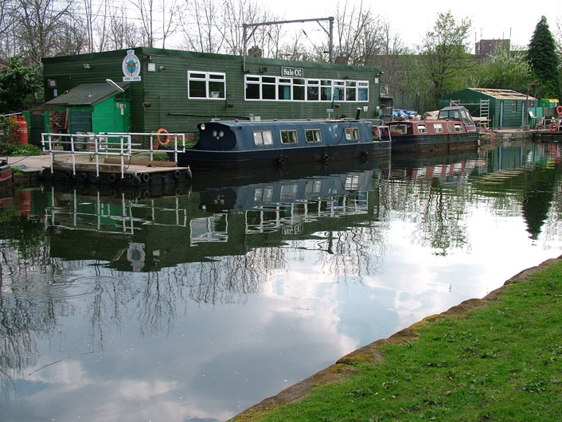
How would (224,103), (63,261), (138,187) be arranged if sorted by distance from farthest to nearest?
(224,103), (138,187), (63,261)

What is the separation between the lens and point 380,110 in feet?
115

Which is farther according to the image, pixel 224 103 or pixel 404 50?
pixel 404 50

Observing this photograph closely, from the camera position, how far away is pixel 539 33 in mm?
57906

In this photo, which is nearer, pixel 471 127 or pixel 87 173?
pixel 87 173

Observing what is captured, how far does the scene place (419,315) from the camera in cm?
730

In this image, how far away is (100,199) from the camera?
51.2 feet

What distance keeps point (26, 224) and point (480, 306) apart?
953 cm

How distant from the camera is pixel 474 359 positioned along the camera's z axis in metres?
5.06

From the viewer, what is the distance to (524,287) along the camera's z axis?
23.3 feet

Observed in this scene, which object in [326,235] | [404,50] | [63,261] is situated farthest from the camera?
[404,50]

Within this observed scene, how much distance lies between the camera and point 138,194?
16359 millimetres

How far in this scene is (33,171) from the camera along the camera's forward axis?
18.7 meters

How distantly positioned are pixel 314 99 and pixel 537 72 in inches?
1383

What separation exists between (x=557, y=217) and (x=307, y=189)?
6889 mm

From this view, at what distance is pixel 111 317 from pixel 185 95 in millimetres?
19271

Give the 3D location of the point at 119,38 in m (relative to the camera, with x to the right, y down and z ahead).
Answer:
(-10.62, -11.30, 39.75)

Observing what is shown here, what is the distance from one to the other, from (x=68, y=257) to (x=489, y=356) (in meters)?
6.97

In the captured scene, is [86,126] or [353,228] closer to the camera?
[353,228]

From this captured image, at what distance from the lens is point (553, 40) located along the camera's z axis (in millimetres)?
57625

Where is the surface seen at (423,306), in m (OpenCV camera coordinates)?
(1.79, 1.20, 7.62)

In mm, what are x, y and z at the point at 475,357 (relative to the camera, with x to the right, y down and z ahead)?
(1649, 1237, 5137)

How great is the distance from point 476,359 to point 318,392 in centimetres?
146
